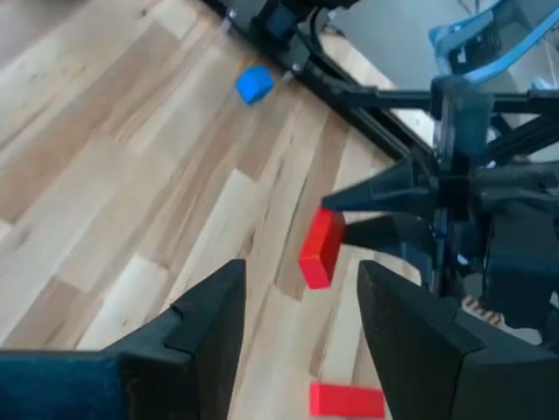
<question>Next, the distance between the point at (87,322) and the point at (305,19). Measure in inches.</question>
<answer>17.4 in</answer>
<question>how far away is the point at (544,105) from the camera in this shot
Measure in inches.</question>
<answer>18.9 in</answer>
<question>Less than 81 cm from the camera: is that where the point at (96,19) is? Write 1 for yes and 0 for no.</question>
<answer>1</answer>
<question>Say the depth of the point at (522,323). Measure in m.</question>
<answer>0.218 m</answer>
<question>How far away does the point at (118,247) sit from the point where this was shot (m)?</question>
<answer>0.326 m</answer>
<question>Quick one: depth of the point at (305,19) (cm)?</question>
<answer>50.1 cm</answer>
